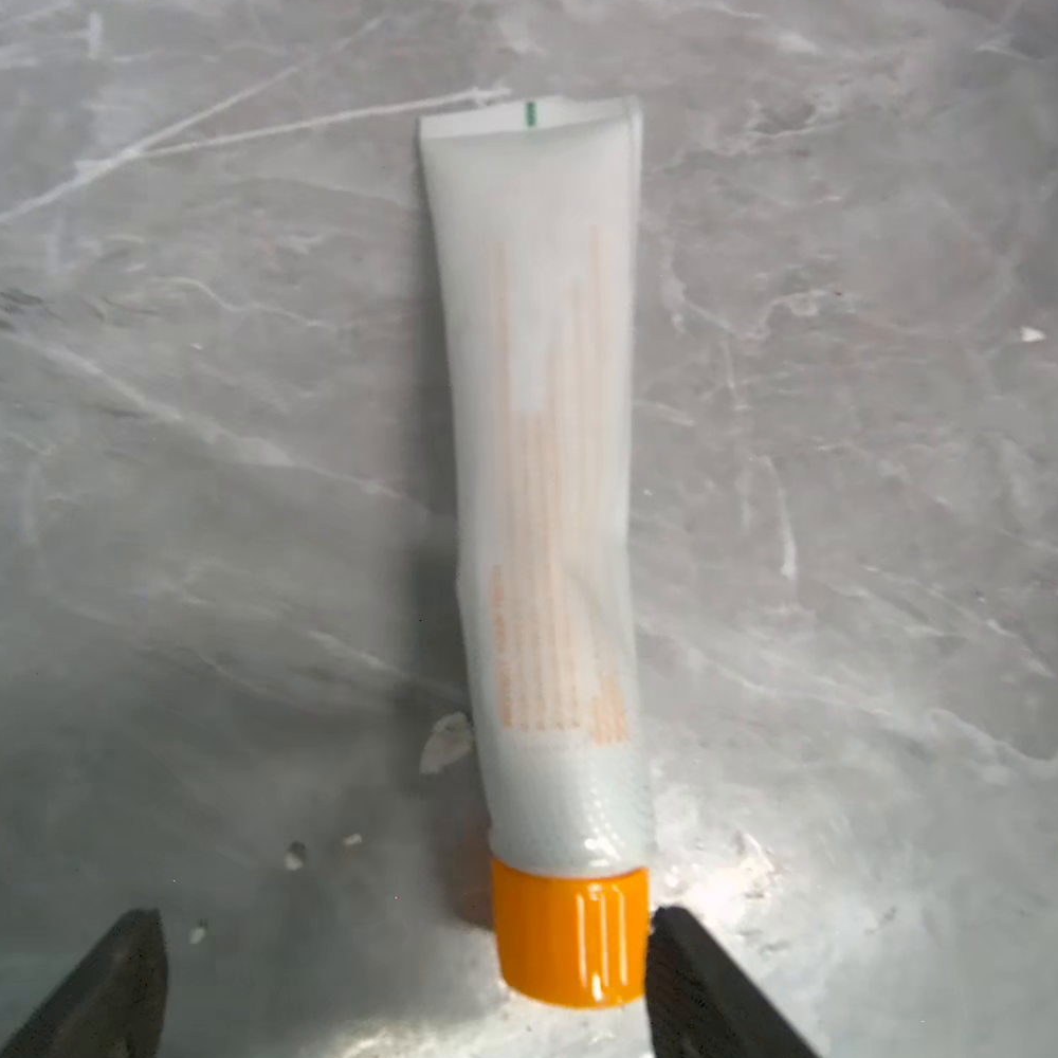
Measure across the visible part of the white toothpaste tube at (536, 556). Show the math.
True size ≈ 17.8 cm
Edge pixels: (530, 101), (543, 1000)
Size in the image = √((543 − 530)² + (1000 − 101)²) = 899 px
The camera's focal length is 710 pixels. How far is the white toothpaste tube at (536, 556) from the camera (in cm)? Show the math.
Depth = focal length × true size / size in the image = 710 × 17.8 / 899 = 14.1 cm
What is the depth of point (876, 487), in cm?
16.8
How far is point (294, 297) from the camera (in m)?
0.155
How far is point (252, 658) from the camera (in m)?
0.143
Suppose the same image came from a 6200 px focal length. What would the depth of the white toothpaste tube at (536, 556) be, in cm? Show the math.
Depth = focal length × true size / size in the image = 6200 × 17.8 / 899 = 122.8 cm
